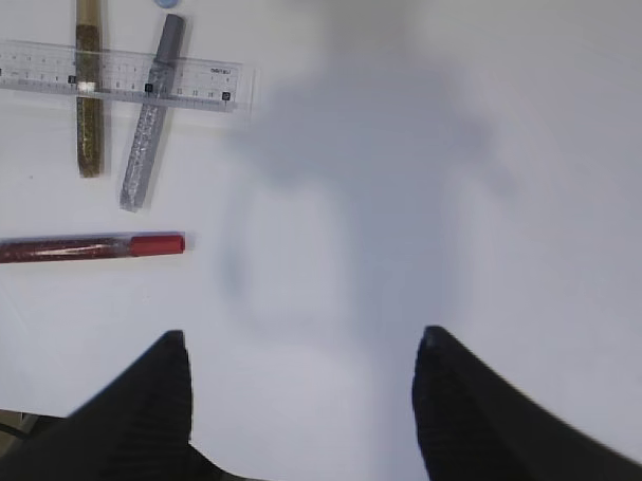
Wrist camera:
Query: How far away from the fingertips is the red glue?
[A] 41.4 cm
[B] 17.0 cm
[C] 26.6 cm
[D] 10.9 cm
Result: [C] 26.6 cm
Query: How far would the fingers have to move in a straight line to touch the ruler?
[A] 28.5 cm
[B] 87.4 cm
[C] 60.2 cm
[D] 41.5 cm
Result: [A] 28.5 cm
